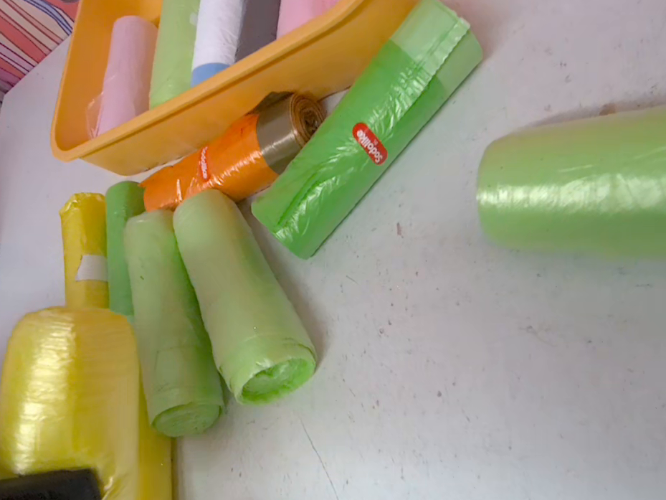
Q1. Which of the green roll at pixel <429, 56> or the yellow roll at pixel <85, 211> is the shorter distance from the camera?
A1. green roll

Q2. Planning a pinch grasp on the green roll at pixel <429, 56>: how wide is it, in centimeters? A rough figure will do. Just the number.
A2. 4

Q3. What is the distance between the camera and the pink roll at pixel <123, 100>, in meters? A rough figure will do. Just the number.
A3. 0.44

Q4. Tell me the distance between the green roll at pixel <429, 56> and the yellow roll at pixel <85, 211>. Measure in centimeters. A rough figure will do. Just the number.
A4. 32

